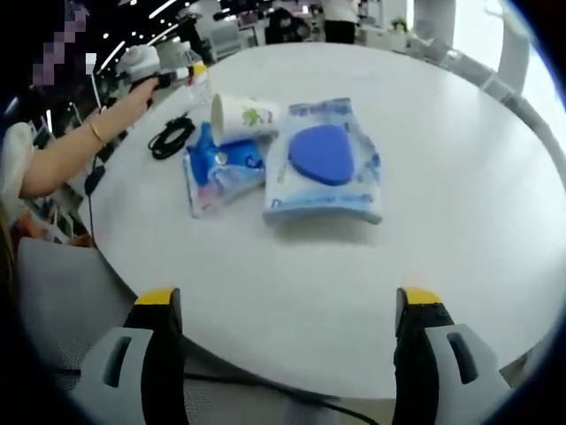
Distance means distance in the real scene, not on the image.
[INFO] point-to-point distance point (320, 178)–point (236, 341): 7 inches
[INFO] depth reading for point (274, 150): 9 inches
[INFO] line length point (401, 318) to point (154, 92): 18 inches
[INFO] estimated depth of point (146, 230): 8 inches
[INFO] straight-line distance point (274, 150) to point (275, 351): 8 inches
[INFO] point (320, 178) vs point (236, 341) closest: point (236, 341)
